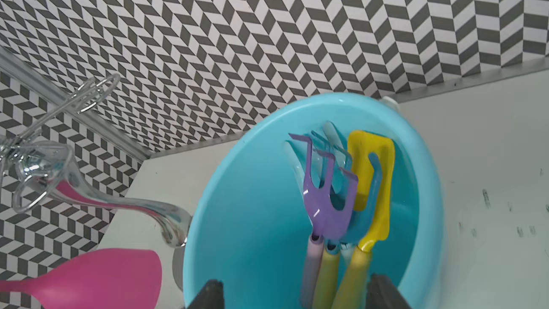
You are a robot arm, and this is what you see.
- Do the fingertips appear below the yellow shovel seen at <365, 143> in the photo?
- Yes.
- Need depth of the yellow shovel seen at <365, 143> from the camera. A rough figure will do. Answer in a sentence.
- The range from the camera to the yellow shovel seen at <365, 143> is 26 cm.
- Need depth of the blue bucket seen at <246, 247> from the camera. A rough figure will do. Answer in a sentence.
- The range from the camera to the blue bucket seen at <246, 247> is 30 cm.
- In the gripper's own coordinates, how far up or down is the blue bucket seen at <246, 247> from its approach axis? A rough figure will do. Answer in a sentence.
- For the arm to point straight at the blue bucket seen at <246, 247>, its up/down shift in the tool frame is 16 cm down.
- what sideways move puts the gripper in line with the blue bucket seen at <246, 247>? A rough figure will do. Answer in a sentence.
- The left/right displacement of the blue bucket seen at <246, 247> relative to the tool tip is 4 cm left.
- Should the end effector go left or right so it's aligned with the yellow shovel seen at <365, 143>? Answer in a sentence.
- The yellow shovel seen at <365, 143> is positioned to the gripper's right.
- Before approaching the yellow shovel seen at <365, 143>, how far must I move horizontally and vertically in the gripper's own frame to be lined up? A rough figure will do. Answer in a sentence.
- To line the gripper up with the yellow shovel seen at <365, 143> in its own frame, it should move 7 cm right and 4 cm down.
